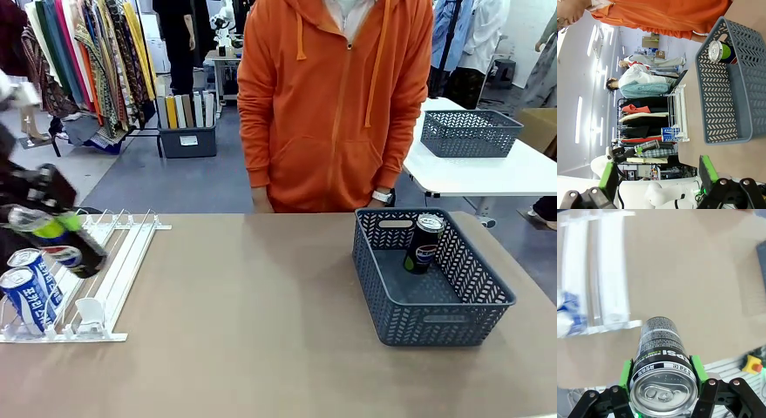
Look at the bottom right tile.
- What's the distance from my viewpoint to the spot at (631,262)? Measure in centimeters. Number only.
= 44.1
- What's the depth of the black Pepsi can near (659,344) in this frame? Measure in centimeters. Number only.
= 13.5
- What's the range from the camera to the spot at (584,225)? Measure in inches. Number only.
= 16.3
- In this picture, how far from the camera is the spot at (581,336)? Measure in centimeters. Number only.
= 40.3
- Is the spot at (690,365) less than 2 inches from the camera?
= no
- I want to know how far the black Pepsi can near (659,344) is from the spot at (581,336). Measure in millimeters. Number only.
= 352
